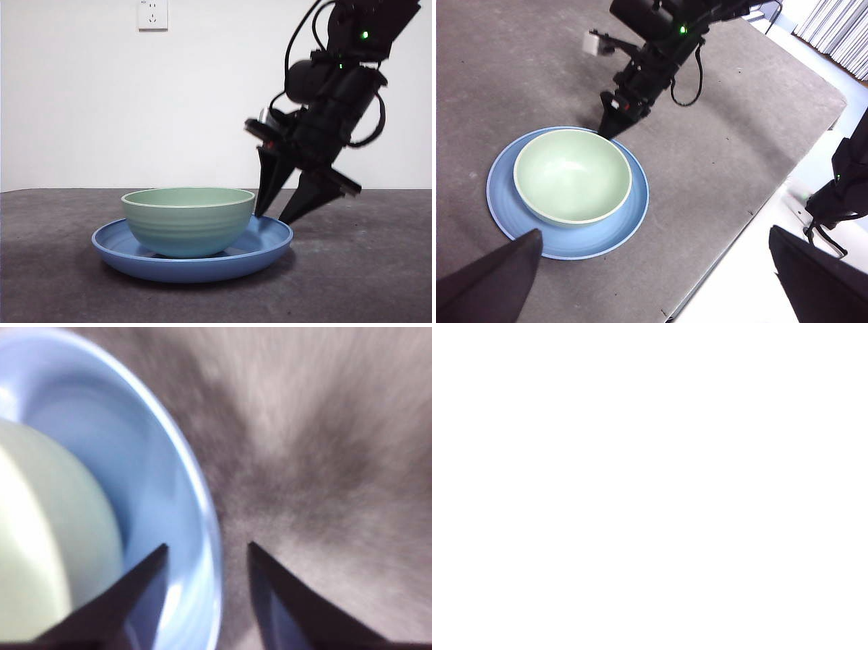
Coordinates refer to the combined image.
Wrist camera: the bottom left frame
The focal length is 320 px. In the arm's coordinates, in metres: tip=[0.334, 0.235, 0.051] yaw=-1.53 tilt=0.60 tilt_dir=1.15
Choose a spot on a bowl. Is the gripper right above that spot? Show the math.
Bowl: pixel (28, 534)
Where the gripper would land: (212, 551)
Error right in the picture ≈ -0.045 m
Error up in the picture ≈ 0.011 m
Picture right, in the arm's axes = (cos(yaw), sin(yaw)) = (cos(-1.53), sin(-1.53)) = (0.041, -0.999)
Picture up, in the arm's axes = (-sin(yaw), cos(yaw)) = (0.999, 0.041)
Move = error right · picture right + error up · picture up = -0.045 · (0.041, -0.999) + 0.011 · (0.999, 0.041) = (0.009, 0.045) m
New position = tip + move = (0.334, 0.235) + (0.009, 0.045) = (0.343, 0.280) m
Length of the move = √(0.009² + 0.045²) = 0.046 m
Lined up (within 0.02 m)? 0.046 ≥ 0.02, so no
